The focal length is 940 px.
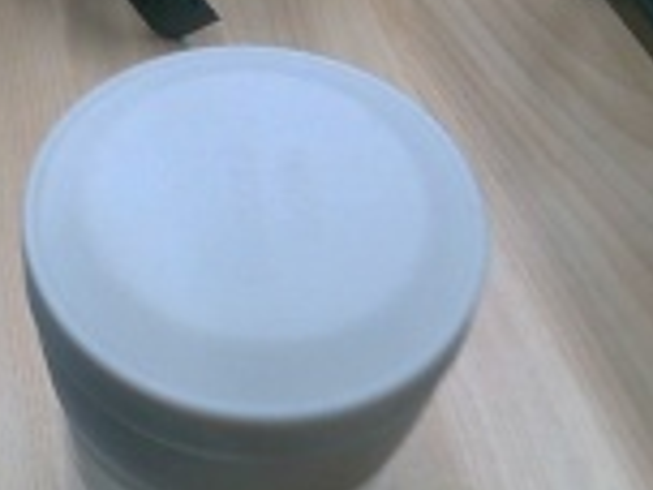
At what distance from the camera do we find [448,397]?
246mm

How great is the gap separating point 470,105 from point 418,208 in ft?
0.671

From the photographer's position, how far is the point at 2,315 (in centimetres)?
24.1

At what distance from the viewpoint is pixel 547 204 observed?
0.287 m

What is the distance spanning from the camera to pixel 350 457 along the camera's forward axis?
4.26 inches

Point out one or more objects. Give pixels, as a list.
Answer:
- flat white lid (251, 285)

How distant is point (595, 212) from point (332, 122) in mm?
187

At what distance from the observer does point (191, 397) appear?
95 millimetres

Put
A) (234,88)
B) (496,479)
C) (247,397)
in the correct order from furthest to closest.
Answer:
1. (496,479)
2. (234,88)
3. (247,397)

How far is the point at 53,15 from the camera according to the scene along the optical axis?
0.310 m

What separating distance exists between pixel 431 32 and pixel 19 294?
0.169 metres

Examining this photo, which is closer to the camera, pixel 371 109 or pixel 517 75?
pixel 371 109

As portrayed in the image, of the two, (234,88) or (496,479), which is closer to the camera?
(234,88)

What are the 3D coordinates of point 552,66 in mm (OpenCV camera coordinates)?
(76, -61, 324)

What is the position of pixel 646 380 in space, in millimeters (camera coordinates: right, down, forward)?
(82, 34, 256)

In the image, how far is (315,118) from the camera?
0.386 feet

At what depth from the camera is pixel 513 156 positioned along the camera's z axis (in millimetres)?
297

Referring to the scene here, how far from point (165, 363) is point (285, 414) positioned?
1.3cm
